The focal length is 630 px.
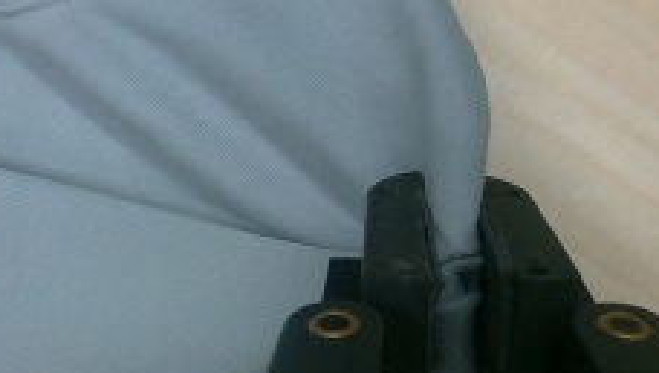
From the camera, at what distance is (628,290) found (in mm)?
133

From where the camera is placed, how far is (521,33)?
0.144 m

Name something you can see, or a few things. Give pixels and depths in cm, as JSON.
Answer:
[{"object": "T-shirt", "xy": [108, 128], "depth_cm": 10.2}]

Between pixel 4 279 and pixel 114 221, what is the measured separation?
0.019m

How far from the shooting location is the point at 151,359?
97 millimetres

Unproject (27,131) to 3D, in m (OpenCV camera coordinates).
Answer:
(-0.047, -0.009, 0.103)

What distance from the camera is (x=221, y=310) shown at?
0.317 feet

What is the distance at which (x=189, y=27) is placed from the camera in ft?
0.338

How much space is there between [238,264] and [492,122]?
0.237 ft

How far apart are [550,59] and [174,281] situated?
0.098m

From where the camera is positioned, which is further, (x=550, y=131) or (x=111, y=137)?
(x=550, y=131)

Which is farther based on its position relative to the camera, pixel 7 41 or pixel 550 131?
pixel 550 131

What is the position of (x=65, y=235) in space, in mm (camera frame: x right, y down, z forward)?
(-40, 8, 100)

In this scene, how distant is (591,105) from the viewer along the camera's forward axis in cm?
14.1

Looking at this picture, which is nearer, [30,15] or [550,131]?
[30,15]

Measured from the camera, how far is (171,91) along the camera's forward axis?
101 mm

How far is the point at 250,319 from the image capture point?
0.315 feet

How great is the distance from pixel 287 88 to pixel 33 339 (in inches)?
2.13
